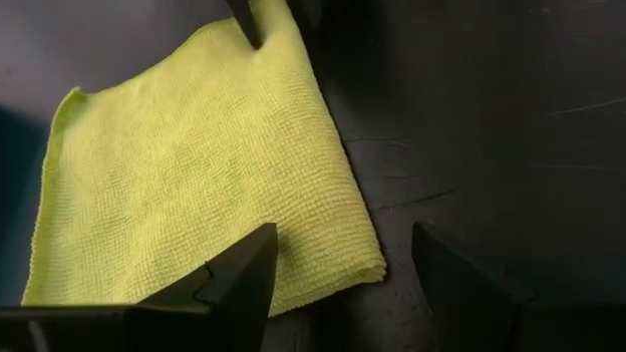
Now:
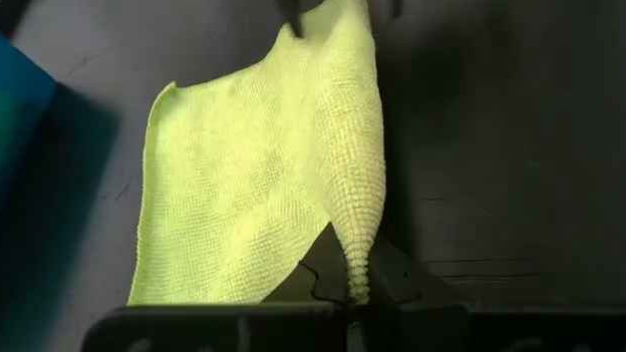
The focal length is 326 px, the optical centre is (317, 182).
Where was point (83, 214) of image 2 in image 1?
[3, 216]
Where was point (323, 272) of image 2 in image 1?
on the gripper
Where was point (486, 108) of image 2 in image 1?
[401, 38]
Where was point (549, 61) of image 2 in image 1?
out of view
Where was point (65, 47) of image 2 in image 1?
out of view
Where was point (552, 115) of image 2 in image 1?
[463, 34]
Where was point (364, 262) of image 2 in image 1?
on the gripper
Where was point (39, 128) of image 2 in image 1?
out of view
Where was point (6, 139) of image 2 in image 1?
out of view
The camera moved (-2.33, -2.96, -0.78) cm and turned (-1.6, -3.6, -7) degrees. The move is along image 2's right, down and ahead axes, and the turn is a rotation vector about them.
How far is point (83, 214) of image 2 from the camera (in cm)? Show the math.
Same point in image 1: (3, 216)
Lens distortion: small
Corrected for the turn = (3, 216) rotated by (1.6, 3.6, 7) degrees = (39, 170)
Disparity in x = 39 − 83 = -44 px
Pixels from centre = 39 − 317 = -278 px
Depth = (focal length × move right − pixels from centre × move ahead) / disparity = (326 × (-2.33) − (-278) × (-0.78)) / (-44) = (-759.58 − 216.84) / (-44) = -976.42 / (-44) = 22.2 cm
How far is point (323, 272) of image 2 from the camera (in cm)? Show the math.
Same point in image 1: it moves with the camera, so can't triangulate
Depth ≈ 7.0 cm
